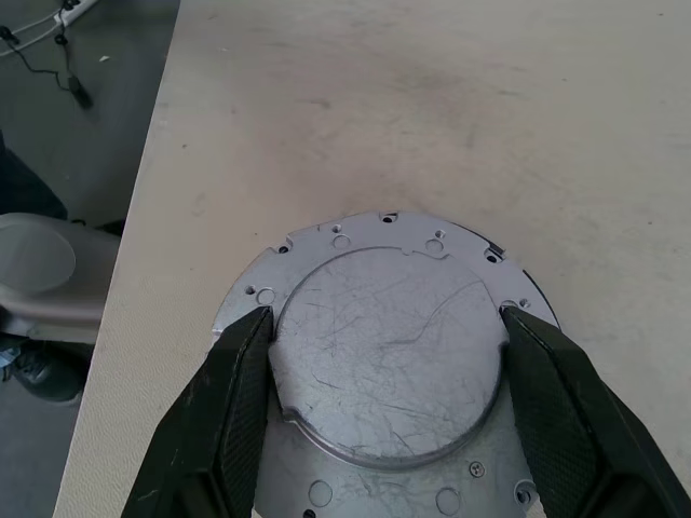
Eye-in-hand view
> Tell me the distance from the viewpoint to point [403, 438]. (in cm) A rough figure will do. Number only.
8
> Tell me the distance from the viewpoint to point [466, 379]. (in cm) A rough figure will do. Number only.
9
> Tell me the distance from the viewpoint to point [454, 214]. (in cm) A rough figure will do. Number only.
16
> Tell me the distance from the viewpoint to point [197, 194]. (in cm) A rough figure will do. Number only.
17
> Tell me the distance from the viewpoint to point [192, 52]. (in cm) A rough figure will do. Number only.
23
> Tell me the distance from the viewpoint to point [458, 309]. (in cm) A rough figure will do. Number only.
10
